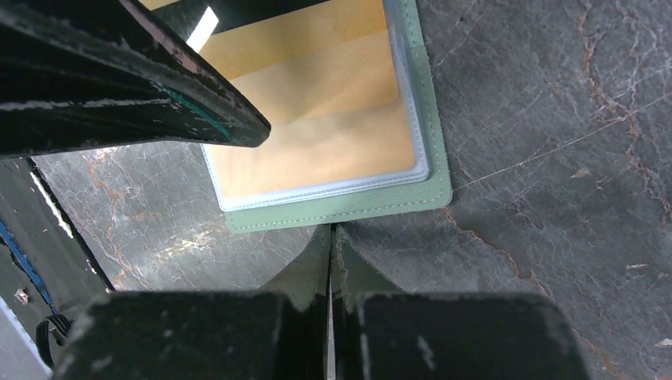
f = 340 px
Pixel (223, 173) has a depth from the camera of 5.9 inches.
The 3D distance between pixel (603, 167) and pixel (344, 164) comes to 3.5 inches.
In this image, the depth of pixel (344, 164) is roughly 5.2 inches.
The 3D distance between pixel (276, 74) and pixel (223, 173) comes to 2.0 inches.
